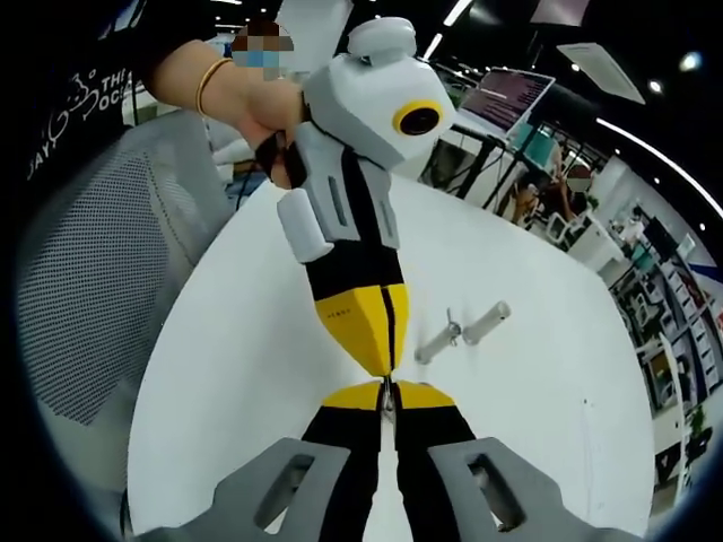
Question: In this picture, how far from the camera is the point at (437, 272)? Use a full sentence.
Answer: The camera sees the point at (437, 272) at a depth of 32.7 centimeters.

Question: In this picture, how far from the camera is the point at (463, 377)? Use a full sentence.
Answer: The camera sees the point at (463, 377) at a depth of 22.9 centimeters.

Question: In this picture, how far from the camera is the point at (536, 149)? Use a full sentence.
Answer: The camera sees the point at (536, 149) at a depth of 124.2 centimeters.

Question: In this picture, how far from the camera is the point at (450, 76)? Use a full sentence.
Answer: The camera sees the point at (450, 76) at a depth of 326.3 centimeters.

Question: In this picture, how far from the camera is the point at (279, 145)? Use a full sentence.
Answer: The camera sees the point at (279, 145) at a depth of 12.9 centimeters.

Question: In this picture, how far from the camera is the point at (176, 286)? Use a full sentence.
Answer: The camera sees the point at (176, 286) at a depth of 21.7 centimeters.

